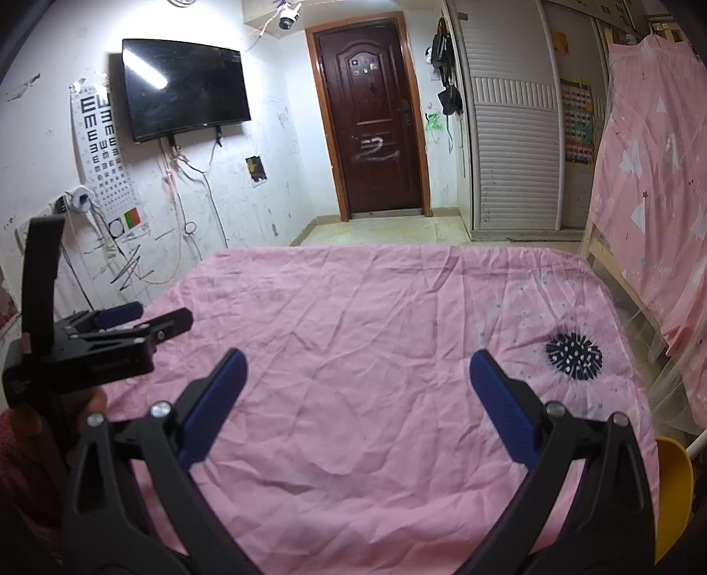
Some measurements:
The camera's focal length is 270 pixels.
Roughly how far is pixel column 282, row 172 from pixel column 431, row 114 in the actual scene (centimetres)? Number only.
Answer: 141
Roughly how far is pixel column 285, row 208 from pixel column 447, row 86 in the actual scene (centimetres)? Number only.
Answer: 163
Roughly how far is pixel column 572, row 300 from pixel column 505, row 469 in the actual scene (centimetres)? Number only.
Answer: 18
